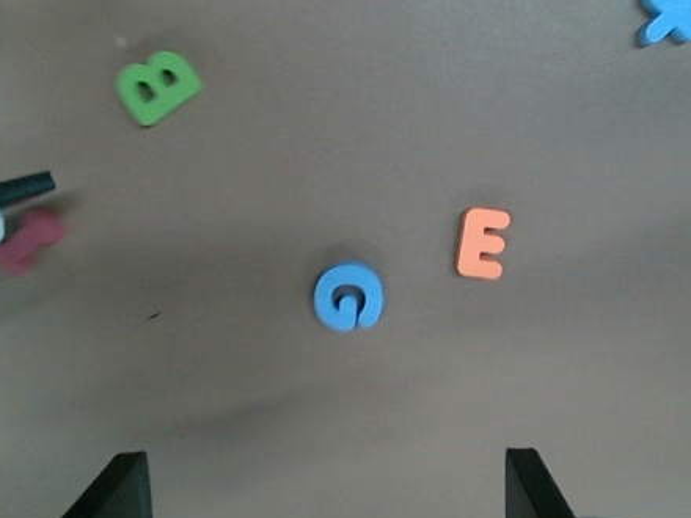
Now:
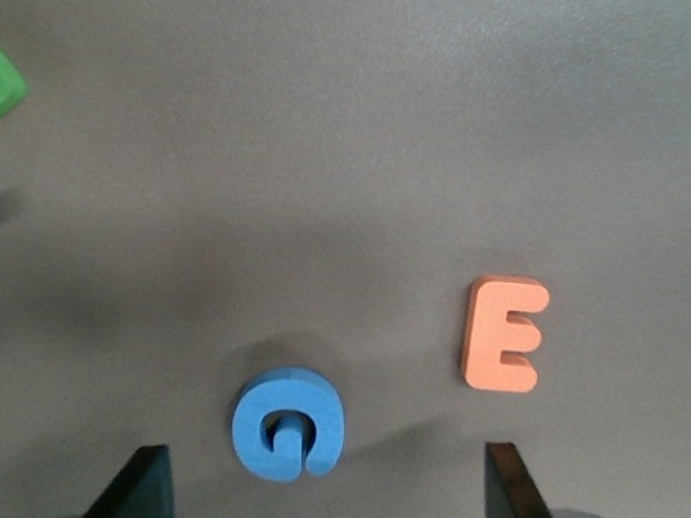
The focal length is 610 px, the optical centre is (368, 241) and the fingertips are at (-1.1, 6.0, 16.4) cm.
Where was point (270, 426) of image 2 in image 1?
[337, 296]
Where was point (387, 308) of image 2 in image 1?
[410, 225]
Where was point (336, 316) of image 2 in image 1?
[379, 229]
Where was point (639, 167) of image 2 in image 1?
[568, 142]
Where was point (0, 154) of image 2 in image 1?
[185, 124]
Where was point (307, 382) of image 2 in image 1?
[360, 268]
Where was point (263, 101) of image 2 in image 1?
[341, 97]
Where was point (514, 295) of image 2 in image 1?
[488, 218]
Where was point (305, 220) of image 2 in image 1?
[362, 169]
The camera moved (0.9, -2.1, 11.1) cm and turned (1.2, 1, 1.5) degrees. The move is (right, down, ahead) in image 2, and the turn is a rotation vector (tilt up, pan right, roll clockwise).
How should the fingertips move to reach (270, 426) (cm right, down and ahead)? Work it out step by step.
Same point in image 1: (337, 296)
Lens distortion: small
Corrected for the turn = (337, 296) rotated by (-1.2, -1, -1.5) degrees = (328, 310)
Disparity in y = 310 - 426 = -116 px
Pixels from centre = 310 - 241 = 69 px
Depth = (focal length · move down - pixels from centre · move ahead) / disparity = (610 · (-2.1) - 69 · 11.1) / (-116) = (-1281 - 765.9) / (-116) = -2046.9 / (-116) = 17.6 cm
Right of the camera = (x - centre x) · depth / focal length = (270 - 368) · 17.6 / 610 = -2.8 cm
Down from the camera = (y - centre y) · depth / focal length = (426 - 241) · 17.6 / 610 = 5.3 cm
Offset = (right, down, depth) - fingertips = (-2.8, 5.3, 17.6) - (-1.1, 6.0, 16.4) = (-1.7, -0.7, 1.2) cm
Between the fingers? maybe
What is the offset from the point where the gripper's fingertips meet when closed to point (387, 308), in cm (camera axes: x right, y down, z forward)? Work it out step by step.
Same point in image 1: (410, 225)
Lens distortion: small
Corrected for the turn = (410, 225) rotated by (-1.2, -1, -1.5) degrees = (399, 237)
Disparity in y = 237 - 308 = -71 px
Pixels from centre = 237 - 241 = -4 px
Depth = (focal length · move down - pixels from centre · move ahead) / disparity = (610 · (-2.1) - (-4) · 11.1) / (-71) = (-1281 - (-44.4)) / (-71) = -1236.6 / (-71) = 17.4 cm
Right of the camera = (x - centre x) · depth / focal length = (387 - 368) · 17.4 / 610 = 0.5 cm
Down from the camera = (y - centre y) · depth / focal length = (308 - 241) · 17.4 / 610 = 1.9 cm
Offset = (right, down, depth) - fingertips = (0.5, 1.9, 17.4) - (-1.1, 6.0, 16.4) = (1.6, -4.1, 1.0) cm
Between the fingers? no
